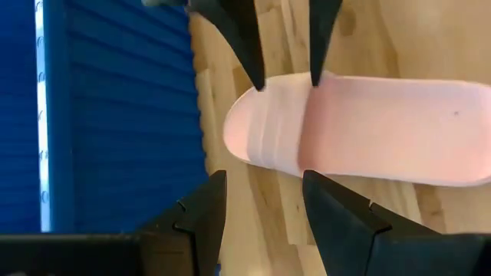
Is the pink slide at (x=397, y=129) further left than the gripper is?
nope

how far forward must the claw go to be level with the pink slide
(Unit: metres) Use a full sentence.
The forward distance from the fingertips along the tool axis to the pink slide is 0.086m.

